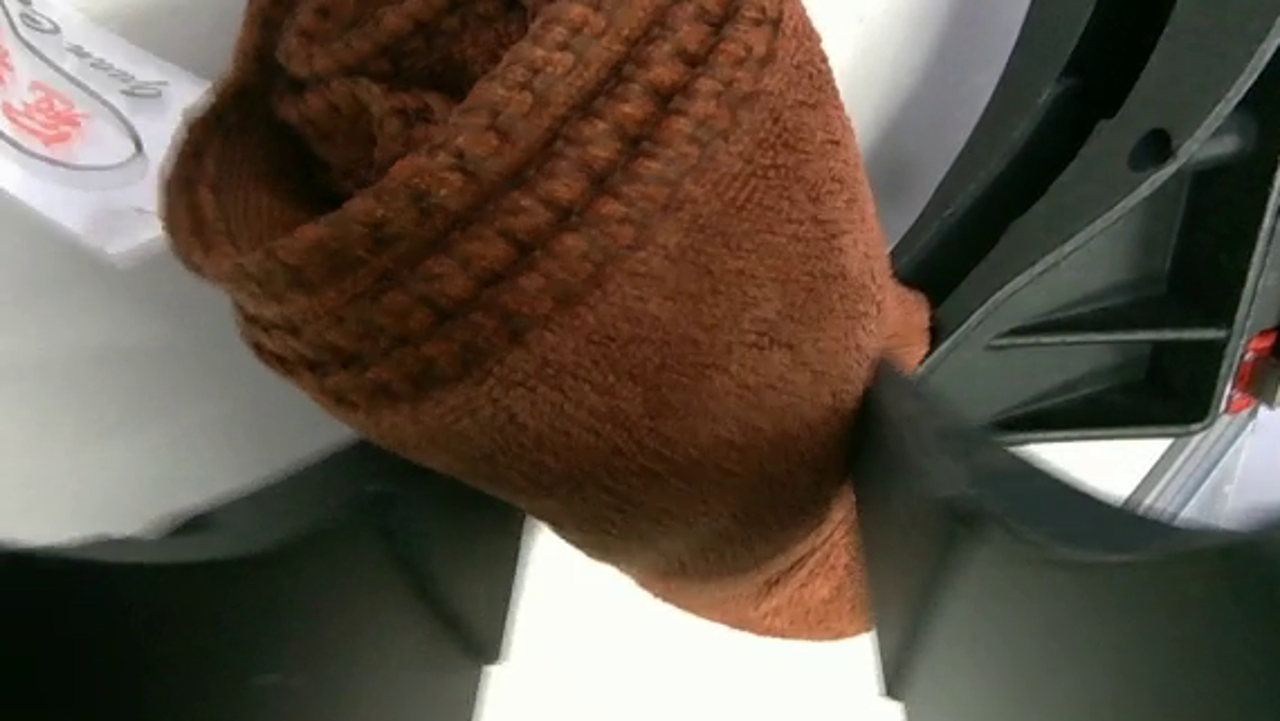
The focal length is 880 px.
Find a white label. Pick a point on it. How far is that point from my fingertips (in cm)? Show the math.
Where the fingertips would meet: at (690, 351), depth ≈ 14.9 cm
White label: at (93, 108), depth ≈ 9.8 cm
Ahead = object depth - fingertip depth = 9.8 - 14.9 = -5.1 cm
Right of the fingertips ≈ -6.6 cm
Down from the fingertips ≈ -3.3 cm
Straight-line distance = √(ahead² + right² + down²) = √((-5.1)² + (-6.6)² + (-3.3)²) = 9.0 cm
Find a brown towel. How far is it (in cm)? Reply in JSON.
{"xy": [522, 187], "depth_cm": 8.2}
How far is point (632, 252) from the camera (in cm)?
8.6
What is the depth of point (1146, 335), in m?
0.175
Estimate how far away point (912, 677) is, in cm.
9.1
